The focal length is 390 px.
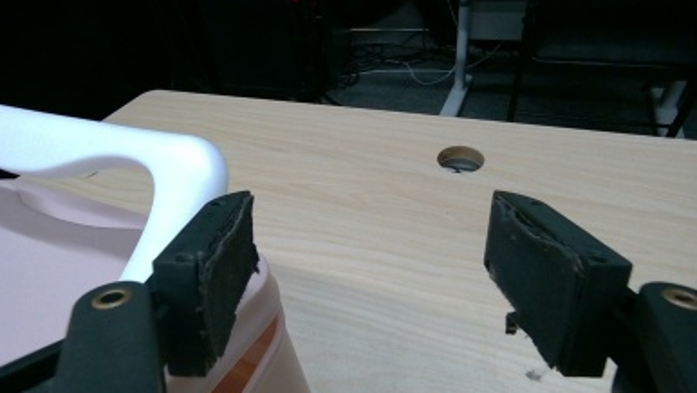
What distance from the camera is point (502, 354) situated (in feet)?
0.90

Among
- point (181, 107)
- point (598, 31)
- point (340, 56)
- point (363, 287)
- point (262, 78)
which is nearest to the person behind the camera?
point (363, 287)

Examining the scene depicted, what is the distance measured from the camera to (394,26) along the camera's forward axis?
2153 mm

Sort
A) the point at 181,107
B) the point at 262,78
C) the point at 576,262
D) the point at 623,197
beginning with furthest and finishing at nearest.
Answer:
the point at 262,78 → the point at 181,107 → the point at 623,197 → the point at 576,262

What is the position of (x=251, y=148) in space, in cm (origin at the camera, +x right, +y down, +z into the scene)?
(-12.3, -6.1, 49.5)

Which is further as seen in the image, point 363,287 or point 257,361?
point 363,287

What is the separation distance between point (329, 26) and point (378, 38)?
0.66m

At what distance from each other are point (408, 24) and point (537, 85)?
0.79 m

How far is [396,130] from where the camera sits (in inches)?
19.29

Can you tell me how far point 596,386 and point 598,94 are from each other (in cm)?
169.0

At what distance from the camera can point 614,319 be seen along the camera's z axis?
0.07 meters

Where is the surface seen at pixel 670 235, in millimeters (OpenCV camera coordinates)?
(267, 32, 331)

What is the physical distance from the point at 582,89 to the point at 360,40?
1179mm

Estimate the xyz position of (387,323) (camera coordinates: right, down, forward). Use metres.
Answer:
(0.029, 0.097, 0.299)

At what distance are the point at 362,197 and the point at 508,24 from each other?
1.34 meters

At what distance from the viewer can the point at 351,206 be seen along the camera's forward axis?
0.40 meters

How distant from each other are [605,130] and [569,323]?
1.65m

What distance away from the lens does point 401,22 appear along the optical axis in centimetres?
213.6

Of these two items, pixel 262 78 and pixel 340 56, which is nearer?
pixel 262 78

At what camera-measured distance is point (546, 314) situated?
75 millimetres

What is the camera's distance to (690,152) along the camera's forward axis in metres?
0.40

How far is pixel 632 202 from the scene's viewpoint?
36.1 cm

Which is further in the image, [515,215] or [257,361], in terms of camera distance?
[257,361]
